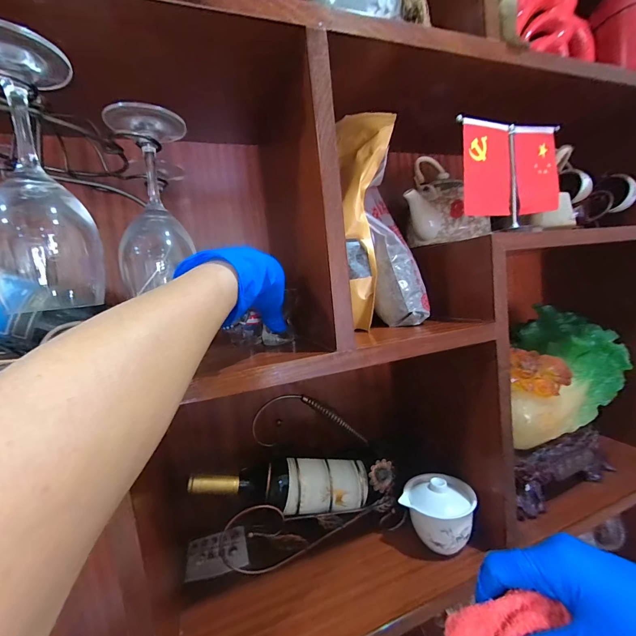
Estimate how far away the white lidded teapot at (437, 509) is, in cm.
44.1
